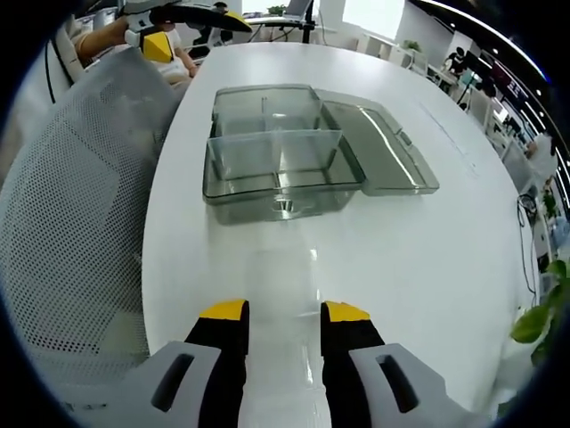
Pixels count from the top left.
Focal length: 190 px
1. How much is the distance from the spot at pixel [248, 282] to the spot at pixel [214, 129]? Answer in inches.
roughly 5.3 inches
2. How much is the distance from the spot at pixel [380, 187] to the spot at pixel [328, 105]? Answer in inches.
roughly 5.1 inches
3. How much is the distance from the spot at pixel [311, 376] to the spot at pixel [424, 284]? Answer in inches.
roughly 5.3 inches
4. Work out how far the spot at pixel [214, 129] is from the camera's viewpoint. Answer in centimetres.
14.8 centimetres, roughly.
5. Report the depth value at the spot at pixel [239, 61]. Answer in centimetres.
It's roughly 35.0 centimetres from the lens.
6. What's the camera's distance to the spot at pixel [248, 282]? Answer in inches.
Approximately 5.3 inches.
